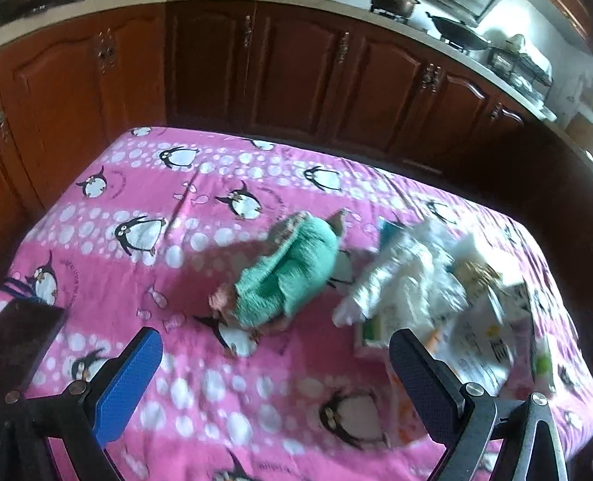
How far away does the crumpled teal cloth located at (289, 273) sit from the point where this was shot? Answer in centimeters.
20.5

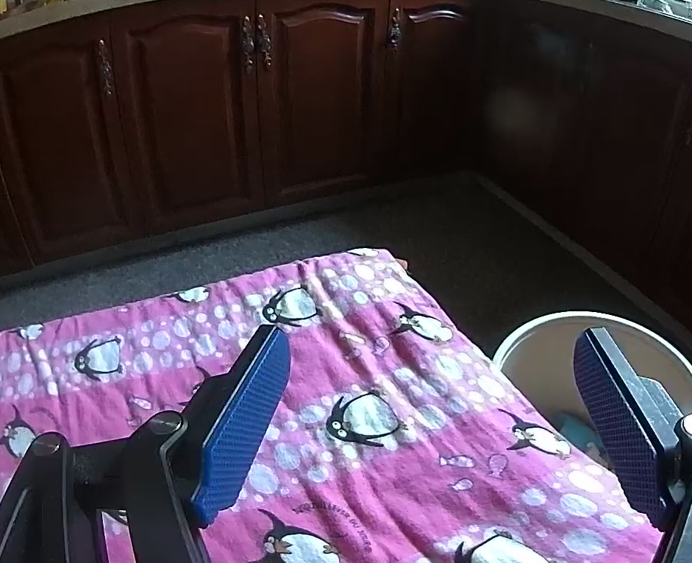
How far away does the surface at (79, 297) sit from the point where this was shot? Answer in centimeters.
117.8

